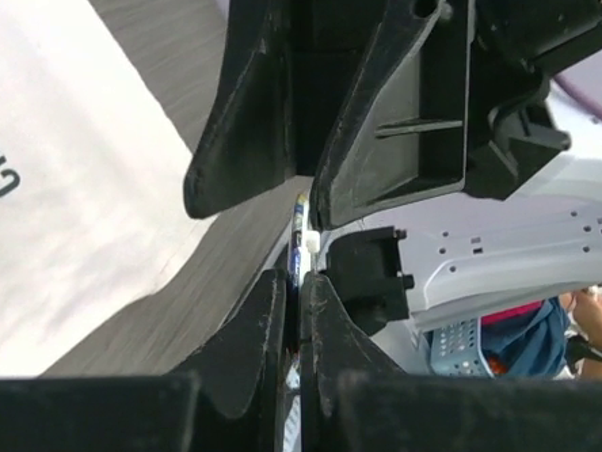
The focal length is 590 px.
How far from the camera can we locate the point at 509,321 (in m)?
1.001

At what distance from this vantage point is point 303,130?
0.231 meters

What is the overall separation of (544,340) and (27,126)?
0.884 meters

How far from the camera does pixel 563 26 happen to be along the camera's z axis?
26.3cm

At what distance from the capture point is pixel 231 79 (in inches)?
7.55

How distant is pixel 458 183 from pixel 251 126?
76 millimetres

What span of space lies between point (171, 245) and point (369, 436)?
479 mm

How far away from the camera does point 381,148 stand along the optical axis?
0.181 meters

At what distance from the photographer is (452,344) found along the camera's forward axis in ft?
2.976

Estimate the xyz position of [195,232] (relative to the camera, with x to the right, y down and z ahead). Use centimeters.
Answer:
(-9.5, 0.6, 52.9)

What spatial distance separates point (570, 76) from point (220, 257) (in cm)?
47.0

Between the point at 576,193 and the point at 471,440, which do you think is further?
the point at 576,193

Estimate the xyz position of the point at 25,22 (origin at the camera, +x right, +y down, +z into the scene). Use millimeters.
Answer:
(-210, -155, 440)

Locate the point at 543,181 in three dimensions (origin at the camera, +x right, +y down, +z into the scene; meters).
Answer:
(0.151, -0.028, 0.364)

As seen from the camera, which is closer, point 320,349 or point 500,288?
point 320,349

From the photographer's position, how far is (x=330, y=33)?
8.70 inches

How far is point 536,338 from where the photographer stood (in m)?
0.996

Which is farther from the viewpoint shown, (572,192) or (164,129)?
(164,129)

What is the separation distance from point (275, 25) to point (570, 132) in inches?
8.86

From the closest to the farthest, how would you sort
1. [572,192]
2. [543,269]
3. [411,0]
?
[411,0] → [572,192] → [543,269]

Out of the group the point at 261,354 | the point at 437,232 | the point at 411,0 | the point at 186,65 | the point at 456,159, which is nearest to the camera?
the point at 261,354

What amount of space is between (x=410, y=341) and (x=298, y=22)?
72.4 centimetres

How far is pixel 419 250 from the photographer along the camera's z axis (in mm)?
519
